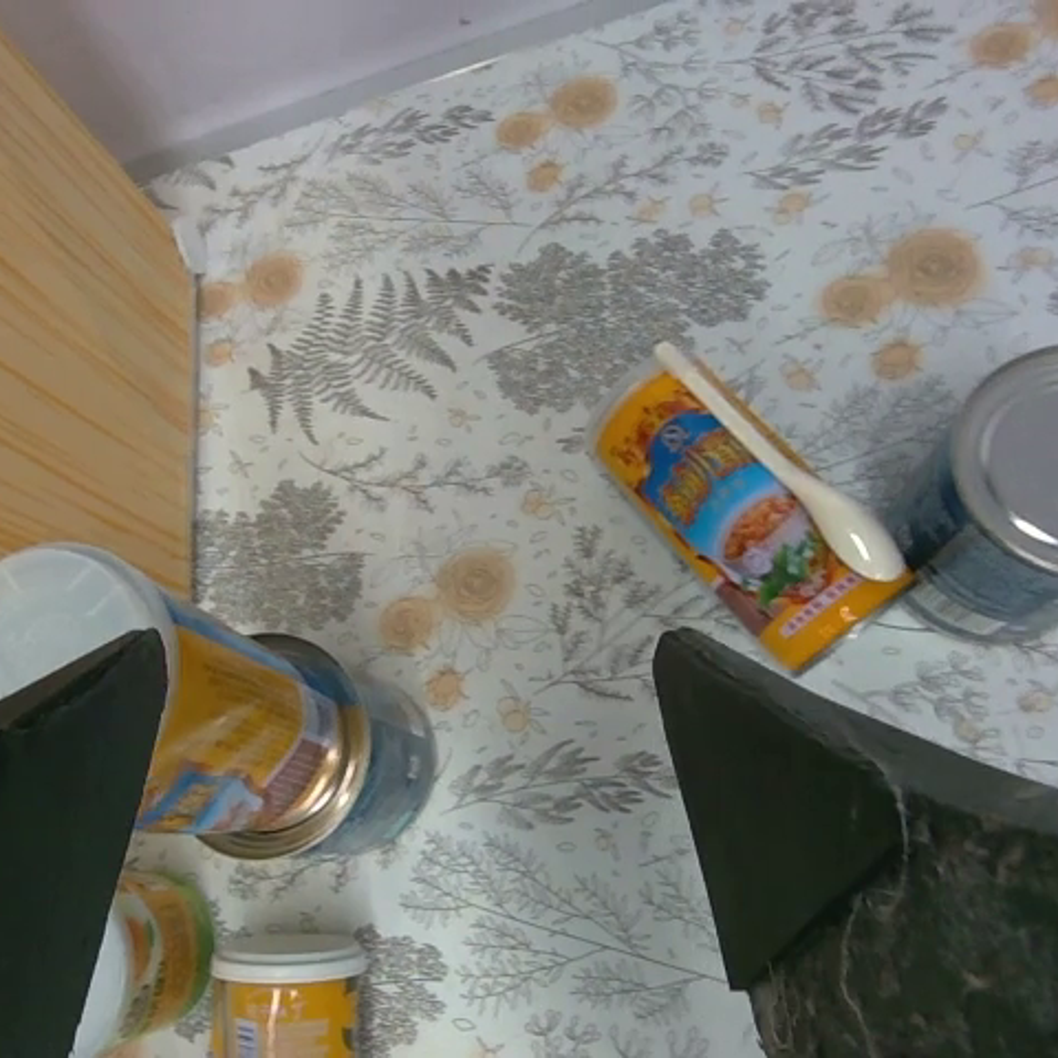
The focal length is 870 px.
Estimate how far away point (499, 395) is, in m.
0.47
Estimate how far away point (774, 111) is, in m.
0.48
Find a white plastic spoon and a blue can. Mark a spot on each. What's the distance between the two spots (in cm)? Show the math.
White plastic spoon: at (794, 474), depth ≈ 34.7 cm
Blue can: at (1037, 483), depth ≈ 28.7 cm
Offset in the image plane ≈ 5.6 cm
Depth offset = 34.7 - 28.7 = 6.0 cm
Distance = √(offset in the image plane² + depth offset²) = √(5.6² + 6.0²) = 8.2 cm
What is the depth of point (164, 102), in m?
0.57
